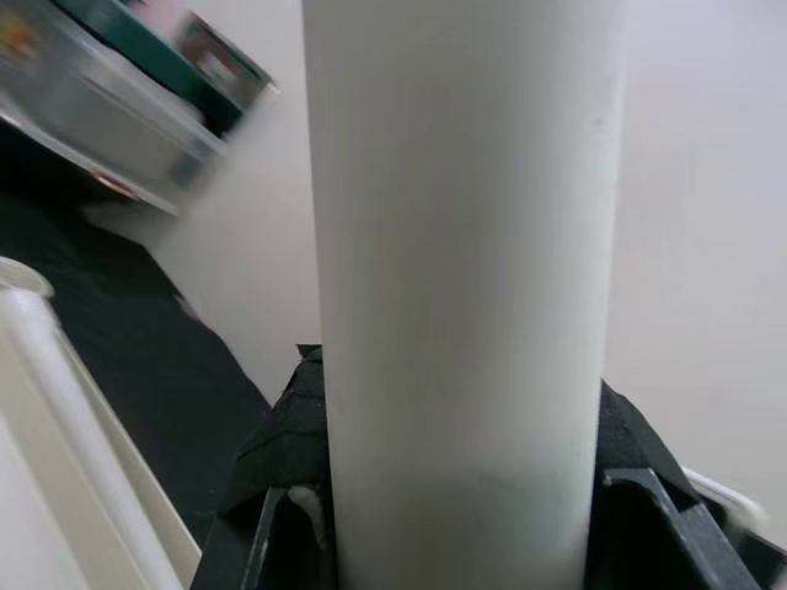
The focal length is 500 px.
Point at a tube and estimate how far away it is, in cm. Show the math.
Position in the image: (461, 296)
Edge pixels: (320, 295), (608, 295)
Span in the image = 608 - 320 = 288 px
Real span ≈ 3.4 cm
Depth = focal length * real span / span in the image = 500 * 3.4 / 288 = 5.9 cm
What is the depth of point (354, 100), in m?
0.06
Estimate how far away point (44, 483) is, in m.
0.34
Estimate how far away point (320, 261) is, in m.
0.06
